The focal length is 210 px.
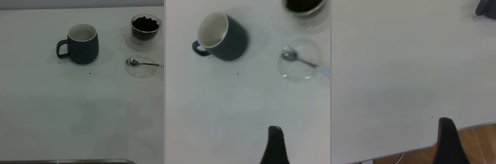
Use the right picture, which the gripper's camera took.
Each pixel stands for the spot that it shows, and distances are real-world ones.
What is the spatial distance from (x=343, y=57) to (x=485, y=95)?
0.379m

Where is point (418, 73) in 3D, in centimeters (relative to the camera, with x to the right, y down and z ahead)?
(1.3, -2.4, 54.1)

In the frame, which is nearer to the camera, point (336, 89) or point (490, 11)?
point (336, 89)

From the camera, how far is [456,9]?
0.636 m

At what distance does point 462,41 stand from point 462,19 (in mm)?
77

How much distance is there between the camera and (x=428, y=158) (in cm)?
130.5

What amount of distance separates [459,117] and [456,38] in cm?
22.5

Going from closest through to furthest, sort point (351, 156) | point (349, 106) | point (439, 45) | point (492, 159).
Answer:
1. point (351, 156)
2. point (349, 106)
3. point (439, 45)
4. point (492, 159)

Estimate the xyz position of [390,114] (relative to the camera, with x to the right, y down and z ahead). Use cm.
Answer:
(-5.6, 7.7, 49.3)

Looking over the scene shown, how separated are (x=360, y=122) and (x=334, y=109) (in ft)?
0.239

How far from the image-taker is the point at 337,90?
0.519m

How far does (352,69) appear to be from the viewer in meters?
0.545

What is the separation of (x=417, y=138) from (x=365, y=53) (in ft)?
0.881

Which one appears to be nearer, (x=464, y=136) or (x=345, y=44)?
(x=345, y=44)

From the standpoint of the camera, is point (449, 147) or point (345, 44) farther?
point (345, 44)

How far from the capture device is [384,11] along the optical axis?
24.86 inches

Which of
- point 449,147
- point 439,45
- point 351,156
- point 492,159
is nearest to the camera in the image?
point 449,147

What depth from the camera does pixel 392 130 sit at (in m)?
0.477

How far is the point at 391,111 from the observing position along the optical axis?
496 millimetres

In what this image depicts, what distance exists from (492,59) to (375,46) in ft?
1.028

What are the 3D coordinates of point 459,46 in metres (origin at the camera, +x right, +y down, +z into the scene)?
(0.124, -0.096, 0.577)

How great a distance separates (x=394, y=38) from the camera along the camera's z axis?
23.19 inches

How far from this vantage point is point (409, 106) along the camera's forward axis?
501 mm
